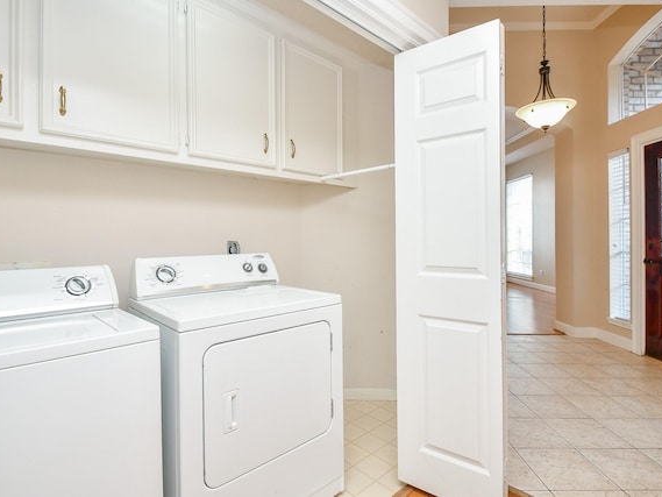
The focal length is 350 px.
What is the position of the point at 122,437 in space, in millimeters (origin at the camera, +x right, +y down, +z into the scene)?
(-605, 549, 1045)

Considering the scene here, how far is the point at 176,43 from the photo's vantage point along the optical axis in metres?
1.65

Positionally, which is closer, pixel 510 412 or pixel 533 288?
pixel 510 412

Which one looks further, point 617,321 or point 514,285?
point 514,285

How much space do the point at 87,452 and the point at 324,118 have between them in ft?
6.57

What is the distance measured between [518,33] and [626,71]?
1.19 metres

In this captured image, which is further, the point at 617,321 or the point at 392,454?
the point at 617,321

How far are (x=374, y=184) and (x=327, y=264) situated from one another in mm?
689

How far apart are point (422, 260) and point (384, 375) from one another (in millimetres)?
1364

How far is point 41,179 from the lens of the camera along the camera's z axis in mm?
1581

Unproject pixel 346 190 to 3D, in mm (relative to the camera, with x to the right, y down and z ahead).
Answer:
(115, -432, 2605)

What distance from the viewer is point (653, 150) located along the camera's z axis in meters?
3.16

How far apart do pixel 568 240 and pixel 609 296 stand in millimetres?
739

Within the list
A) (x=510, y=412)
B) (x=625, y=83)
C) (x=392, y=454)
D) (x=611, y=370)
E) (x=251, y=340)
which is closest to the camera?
(x=251, y=340)

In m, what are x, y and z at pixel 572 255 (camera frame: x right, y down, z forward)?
(2.82, 0.08, 4.00)

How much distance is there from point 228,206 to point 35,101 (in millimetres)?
1019

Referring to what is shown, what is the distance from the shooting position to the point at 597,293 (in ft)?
12.8

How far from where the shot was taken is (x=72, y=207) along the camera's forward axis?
1.66m

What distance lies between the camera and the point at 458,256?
148 centimetres

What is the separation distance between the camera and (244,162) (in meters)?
1.89

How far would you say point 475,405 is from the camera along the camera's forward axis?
146cm

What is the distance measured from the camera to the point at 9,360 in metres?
0.90

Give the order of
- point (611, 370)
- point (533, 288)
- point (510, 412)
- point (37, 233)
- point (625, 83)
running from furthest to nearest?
point (533, 288) → point (625, 83) → point (611, 370) → point (510, 412) → point (37, 233)
